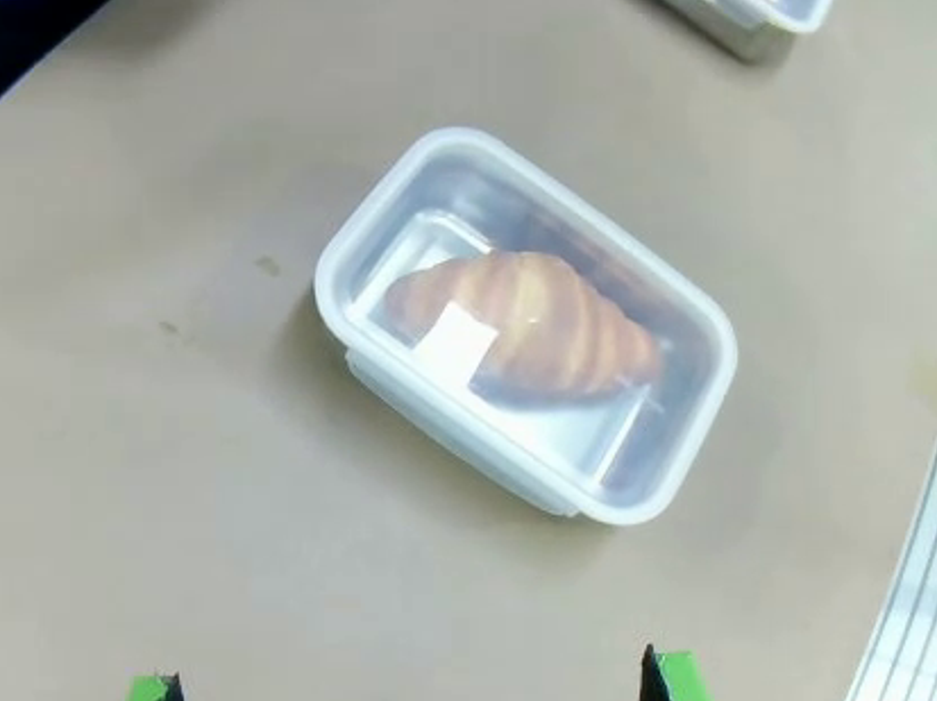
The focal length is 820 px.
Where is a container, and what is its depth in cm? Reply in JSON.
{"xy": [495, 307], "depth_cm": 38.5}
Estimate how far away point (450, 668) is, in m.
0.38
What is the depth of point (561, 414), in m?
0.42
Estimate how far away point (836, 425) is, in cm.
46.3
